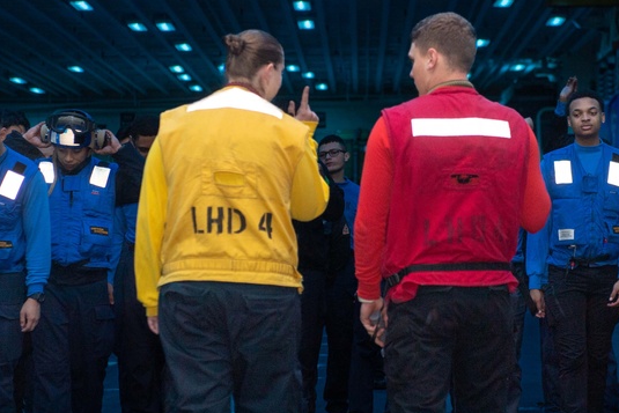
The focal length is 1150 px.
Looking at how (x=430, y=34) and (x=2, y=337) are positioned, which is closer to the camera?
(x=430, y=34)

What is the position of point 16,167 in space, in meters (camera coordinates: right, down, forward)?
(-1.48, -0.20, 5.88)

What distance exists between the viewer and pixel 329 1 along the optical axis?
77.7 feet

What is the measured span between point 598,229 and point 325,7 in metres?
18.8

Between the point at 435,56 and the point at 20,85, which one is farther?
the point at 20,85

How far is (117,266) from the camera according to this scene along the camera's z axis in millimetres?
6614

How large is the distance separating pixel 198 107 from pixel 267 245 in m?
0.50

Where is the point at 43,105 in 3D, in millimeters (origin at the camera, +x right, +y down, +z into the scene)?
(-9136, -3460, 39788)

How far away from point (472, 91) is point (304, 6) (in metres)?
20.9

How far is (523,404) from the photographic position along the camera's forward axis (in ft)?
28.3

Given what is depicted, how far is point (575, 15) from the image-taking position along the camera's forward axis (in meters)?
25.3

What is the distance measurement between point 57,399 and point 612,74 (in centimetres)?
2183

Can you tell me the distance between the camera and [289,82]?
35.9 metres

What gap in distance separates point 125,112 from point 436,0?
1843 cm

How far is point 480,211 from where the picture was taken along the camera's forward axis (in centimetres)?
351

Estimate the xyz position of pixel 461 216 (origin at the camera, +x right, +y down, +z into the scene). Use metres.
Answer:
(0.46, 0.03, 3.49)

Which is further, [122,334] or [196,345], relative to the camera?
[122,334]

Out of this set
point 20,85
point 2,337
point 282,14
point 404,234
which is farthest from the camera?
point 20,85

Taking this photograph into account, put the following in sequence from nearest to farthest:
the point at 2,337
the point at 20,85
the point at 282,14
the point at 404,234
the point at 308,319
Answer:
the point at 404,234 → the point at 2,337 → the point at 308,319 → the point at 282,14 → the point at 20,85

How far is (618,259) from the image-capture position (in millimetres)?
6025

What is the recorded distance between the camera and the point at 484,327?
350cm

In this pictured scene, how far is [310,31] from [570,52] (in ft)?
25.7

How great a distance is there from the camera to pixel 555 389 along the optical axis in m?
7.24
